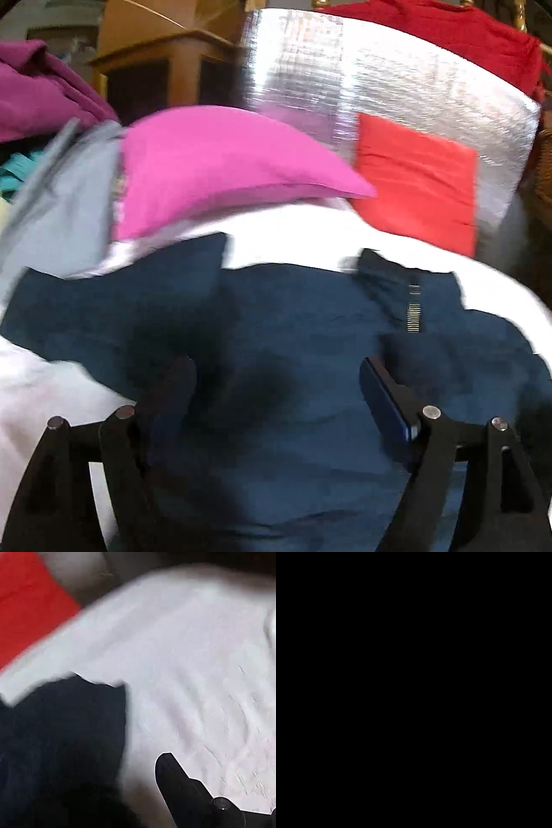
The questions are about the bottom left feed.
The depth of the white sheet at x=248, y=669 is 8.6 inches.
As far as I can tell, point x=83, y=598 is 29.9 inches from the camera.
A straight line from point x=83, y=598 to the white sheet at x=248, y=669 would be 26.9 inches long.
